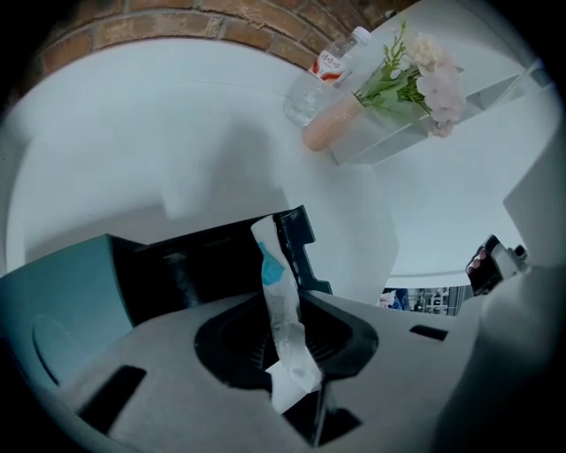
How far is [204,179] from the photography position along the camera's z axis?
0.14 metres

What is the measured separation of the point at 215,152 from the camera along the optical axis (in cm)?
15.1

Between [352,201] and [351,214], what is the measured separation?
0.124 ft

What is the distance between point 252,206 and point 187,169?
93 mm

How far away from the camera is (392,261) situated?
1.468 feet

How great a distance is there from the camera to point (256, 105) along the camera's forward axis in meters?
0.20

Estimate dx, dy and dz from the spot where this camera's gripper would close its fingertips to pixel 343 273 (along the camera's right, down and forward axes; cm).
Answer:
(11.5, 4.4, 14.1)

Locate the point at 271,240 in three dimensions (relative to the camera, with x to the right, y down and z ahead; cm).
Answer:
(-0.8, 1.0, 9.5)

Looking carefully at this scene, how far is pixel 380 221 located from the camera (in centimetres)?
40.7

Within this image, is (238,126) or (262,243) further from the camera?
(238,126)

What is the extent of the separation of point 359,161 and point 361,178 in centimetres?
5.5

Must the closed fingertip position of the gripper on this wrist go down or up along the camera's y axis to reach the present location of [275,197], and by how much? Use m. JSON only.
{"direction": "up", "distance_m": 0.094}

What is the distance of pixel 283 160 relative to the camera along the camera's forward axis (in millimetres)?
210

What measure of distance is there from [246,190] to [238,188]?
1.1cm

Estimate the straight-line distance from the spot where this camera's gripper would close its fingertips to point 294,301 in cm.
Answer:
2.6

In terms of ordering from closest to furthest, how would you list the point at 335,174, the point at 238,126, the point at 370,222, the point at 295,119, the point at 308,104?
the point at 238,126, the point at 308,104, the point at 295,119, the point at 335,174, the point at 370,222

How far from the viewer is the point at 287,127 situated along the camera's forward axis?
22.9cm

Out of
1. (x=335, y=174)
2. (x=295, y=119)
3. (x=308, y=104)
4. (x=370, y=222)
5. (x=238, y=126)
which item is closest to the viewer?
(x=238, y=126)

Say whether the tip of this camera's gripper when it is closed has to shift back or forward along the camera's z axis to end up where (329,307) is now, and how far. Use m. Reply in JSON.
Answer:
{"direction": "back", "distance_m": 0.038}

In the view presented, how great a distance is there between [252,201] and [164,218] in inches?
4.15

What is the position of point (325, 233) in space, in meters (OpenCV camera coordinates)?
(0.076, 0.013, 0.237)

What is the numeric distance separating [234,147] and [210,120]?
0.06m

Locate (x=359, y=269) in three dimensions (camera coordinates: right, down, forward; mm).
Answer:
(183, 105, 288)

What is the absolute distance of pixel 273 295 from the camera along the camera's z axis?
0.277ft

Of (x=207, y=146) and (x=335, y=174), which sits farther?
(x=335, y=174)

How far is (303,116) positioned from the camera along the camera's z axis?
0.22m

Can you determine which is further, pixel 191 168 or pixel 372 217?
pixel 372 217
